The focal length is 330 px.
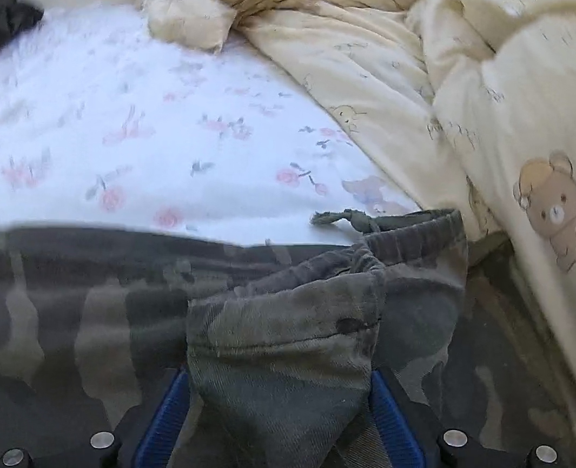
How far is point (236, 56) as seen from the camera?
476 mm

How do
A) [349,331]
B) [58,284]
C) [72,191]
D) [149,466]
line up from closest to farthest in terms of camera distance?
1. [149,466]
2. [349,331]
3. [58,284]
4. [72,191]

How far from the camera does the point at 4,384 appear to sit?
0.108 metres

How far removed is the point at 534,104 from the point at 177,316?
0.859 feet

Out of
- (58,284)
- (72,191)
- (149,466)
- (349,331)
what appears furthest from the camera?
(72,191)

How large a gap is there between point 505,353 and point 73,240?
0.274 m

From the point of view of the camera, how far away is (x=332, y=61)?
1.229ft

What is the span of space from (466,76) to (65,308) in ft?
1.184

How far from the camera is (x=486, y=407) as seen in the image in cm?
14.6

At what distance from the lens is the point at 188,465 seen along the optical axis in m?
0.110

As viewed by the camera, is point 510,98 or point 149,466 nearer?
point 149,466

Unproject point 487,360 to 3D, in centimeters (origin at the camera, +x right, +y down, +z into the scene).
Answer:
(12.3, 7.1, 16.6)

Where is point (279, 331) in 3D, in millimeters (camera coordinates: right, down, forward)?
(-3, 33, 110)

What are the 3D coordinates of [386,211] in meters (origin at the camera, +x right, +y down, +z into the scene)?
(0.075, -0.019, 0.249)

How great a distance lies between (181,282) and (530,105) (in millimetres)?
254

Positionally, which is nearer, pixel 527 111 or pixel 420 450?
pixel 420 450

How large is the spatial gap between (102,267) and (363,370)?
0.145 m

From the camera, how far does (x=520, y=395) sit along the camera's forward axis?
14.9 centimetres

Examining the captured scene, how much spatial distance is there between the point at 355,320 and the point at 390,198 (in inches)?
6.80

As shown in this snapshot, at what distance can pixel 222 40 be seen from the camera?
0.487 meters

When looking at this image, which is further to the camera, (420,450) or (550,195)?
(550,195)

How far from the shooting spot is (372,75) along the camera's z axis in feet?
1.108

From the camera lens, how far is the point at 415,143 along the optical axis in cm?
28.5
